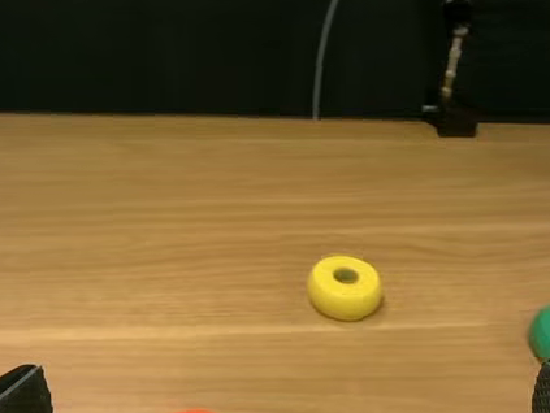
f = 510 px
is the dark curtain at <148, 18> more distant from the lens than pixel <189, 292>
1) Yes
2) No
1) Yes
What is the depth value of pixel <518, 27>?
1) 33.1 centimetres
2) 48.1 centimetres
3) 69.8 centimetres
3) 69.8 centimetres
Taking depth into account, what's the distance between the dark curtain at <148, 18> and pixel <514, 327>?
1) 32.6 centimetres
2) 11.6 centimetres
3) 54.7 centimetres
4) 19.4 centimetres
3) 54.7 centimetres
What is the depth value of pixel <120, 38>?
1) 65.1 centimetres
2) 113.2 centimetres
1) 65.1 centimetres
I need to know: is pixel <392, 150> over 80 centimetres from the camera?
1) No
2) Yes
1) No
